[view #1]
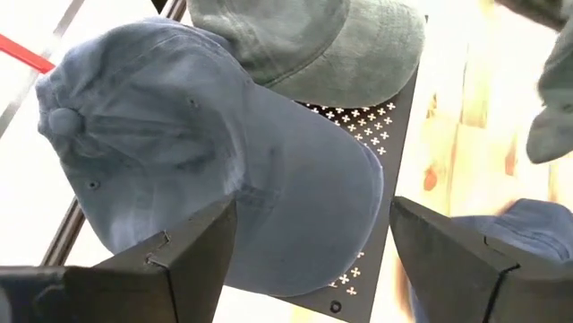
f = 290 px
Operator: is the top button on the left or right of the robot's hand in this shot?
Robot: left
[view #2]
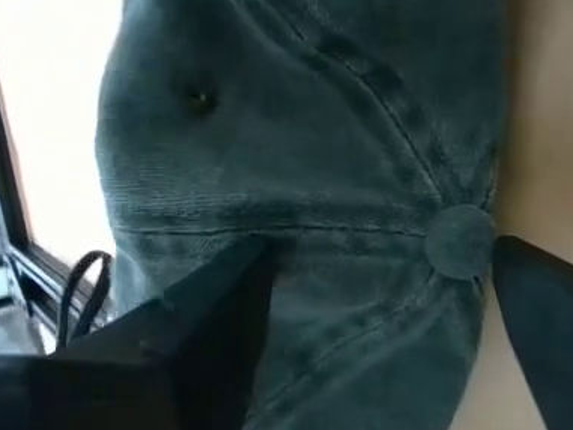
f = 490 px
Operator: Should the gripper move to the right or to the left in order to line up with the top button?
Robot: right
